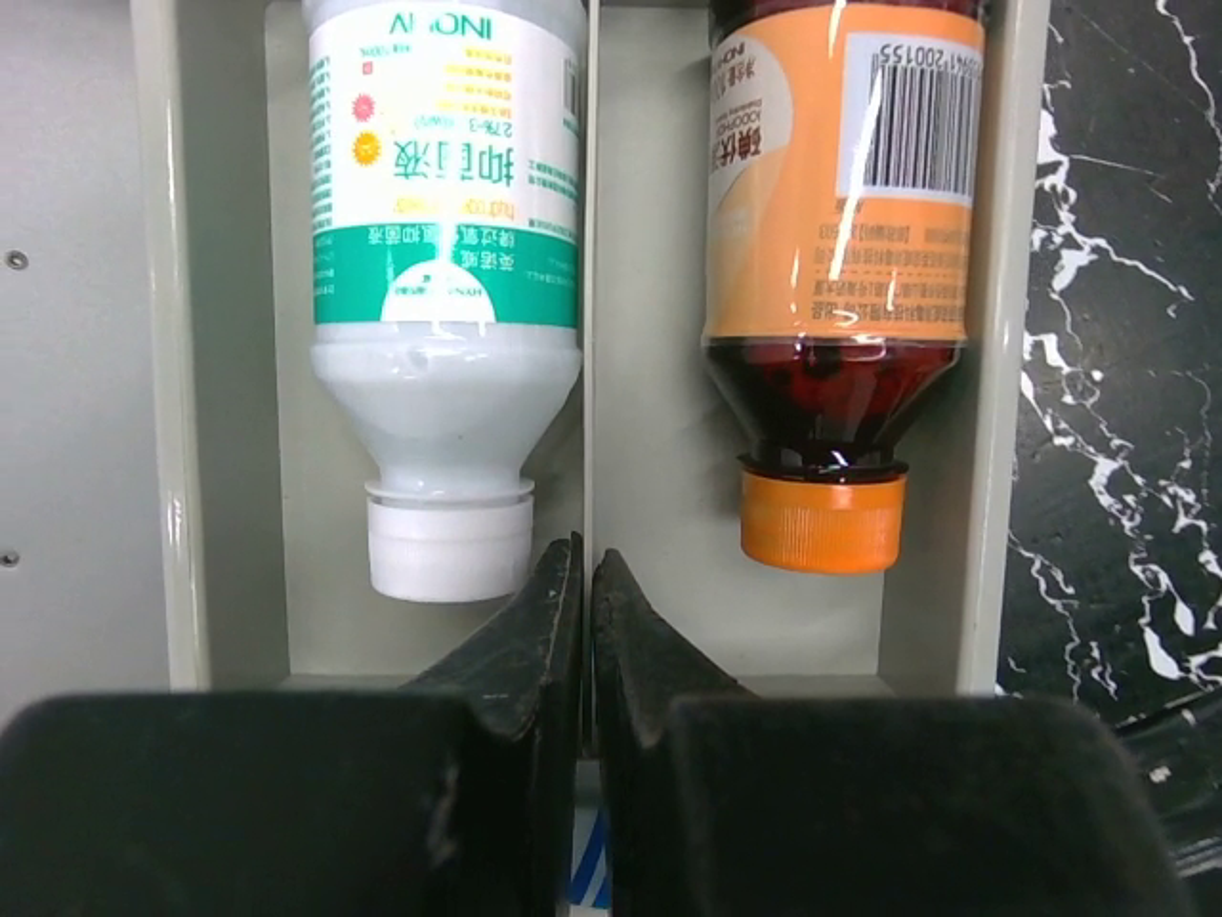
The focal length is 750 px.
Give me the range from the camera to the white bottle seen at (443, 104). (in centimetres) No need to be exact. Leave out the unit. 11
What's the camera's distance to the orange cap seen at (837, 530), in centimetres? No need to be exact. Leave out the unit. 12
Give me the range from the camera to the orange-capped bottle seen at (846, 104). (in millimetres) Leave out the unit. 111
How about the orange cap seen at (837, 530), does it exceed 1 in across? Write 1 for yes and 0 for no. 0
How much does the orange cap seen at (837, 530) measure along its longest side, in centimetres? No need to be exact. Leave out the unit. 3
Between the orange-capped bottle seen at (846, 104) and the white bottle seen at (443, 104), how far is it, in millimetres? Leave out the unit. 60
